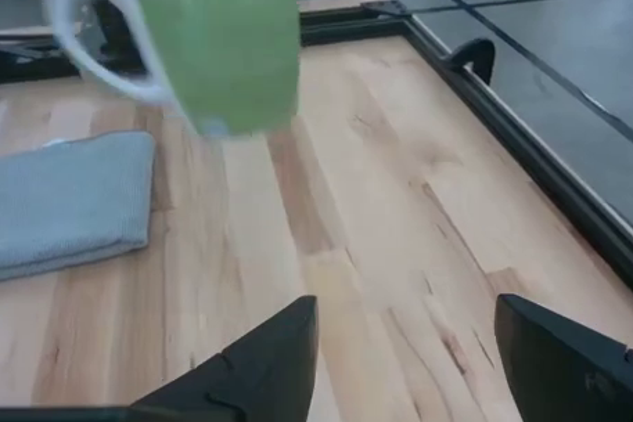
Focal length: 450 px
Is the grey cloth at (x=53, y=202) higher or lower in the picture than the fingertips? higher
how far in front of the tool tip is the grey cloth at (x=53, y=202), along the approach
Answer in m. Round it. 0.25 meters
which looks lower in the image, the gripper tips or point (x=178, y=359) point (x=178, y=359)
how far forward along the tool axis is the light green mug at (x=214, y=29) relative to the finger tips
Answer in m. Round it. 0.13 meters
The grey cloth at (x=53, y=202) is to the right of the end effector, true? nope
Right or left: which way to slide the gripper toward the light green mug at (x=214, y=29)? left
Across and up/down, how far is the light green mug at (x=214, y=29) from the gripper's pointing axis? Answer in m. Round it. left: 0.08 meters, then up: 0.07 meters
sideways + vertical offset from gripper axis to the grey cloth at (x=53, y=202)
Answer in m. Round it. left: 0.26 meters, then down: 0.05 meters
